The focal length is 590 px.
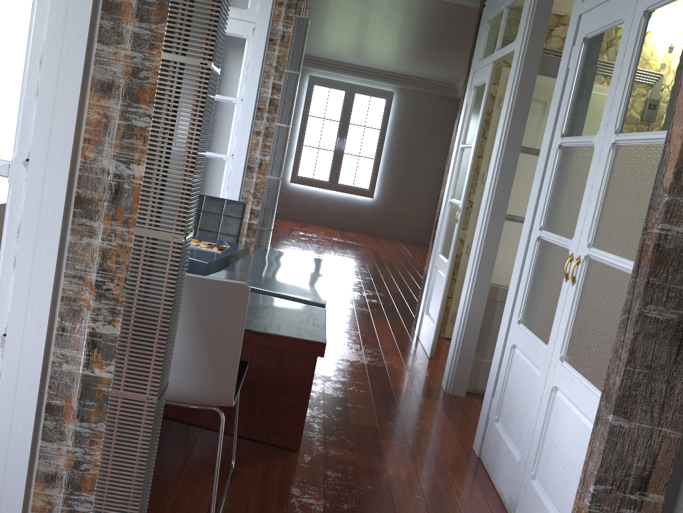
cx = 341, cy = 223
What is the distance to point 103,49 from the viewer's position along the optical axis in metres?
1.33

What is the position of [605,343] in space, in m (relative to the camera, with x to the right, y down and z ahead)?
(0.90, 0.41, 2.01)

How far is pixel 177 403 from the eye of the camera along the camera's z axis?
1.97 m

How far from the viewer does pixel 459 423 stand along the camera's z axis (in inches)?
131

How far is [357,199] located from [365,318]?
6093 millimetres

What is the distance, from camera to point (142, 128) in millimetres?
1355

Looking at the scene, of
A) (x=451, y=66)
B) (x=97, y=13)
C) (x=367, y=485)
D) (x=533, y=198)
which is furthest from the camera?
(x=451, y=66)

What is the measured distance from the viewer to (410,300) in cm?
619

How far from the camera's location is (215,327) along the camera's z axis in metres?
1.81

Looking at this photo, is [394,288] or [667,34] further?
[394,288]

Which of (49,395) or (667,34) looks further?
(667,34)

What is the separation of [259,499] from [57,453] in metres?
1.03

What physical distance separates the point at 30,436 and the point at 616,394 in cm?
141

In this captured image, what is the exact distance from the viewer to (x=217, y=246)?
3.59 m

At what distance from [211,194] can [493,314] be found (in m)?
2.44

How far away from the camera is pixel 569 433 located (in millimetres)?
2134

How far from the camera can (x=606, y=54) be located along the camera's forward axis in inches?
95.0

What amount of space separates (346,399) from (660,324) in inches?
89.1

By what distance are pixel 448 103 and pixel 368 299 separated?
613 cm

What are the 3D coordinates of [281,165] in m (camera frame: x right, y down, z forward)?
(-0.46, -0.44, 4.46)

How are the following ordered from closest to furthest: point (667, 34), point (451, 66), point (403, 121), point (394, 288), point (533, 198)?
point (667, 34) < point (533, 198) < point (394, 288) < point (451, 66) < point (403, 121)

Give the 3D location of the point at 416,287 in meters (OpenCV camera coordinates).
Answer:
(0.88, 0.75, 6.96)

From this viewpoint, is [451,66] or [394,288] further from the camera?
[451,66]
